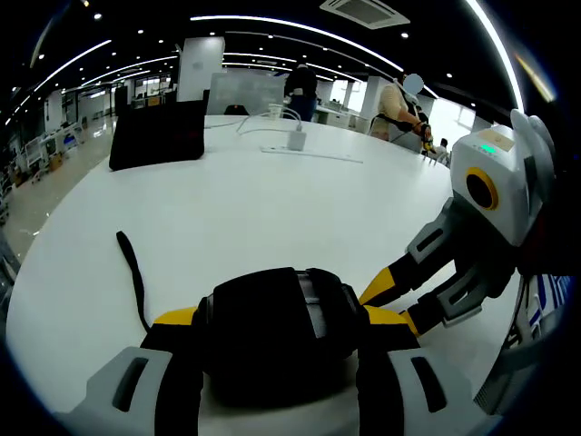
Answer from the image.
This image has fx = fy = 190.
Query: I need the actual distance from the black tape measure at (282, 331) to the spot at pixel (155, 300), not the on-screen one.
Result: The black tape measure at (282, 331) and the spot at pixel (155, 300) sit about 13.3 cm from each other.
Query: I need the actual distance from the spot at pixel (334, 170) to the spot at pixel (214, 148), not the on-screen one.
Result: The spot at pixel (334, 170) and the spot at pixel (214, 148) sit about 29.7 cm from each other.
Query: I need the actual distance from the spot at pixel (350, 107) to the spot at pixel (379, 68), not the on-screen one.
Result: The spot at pixel (350, 107) and the spot at pixel (379, 68) sit about 174.8 cm from each other.
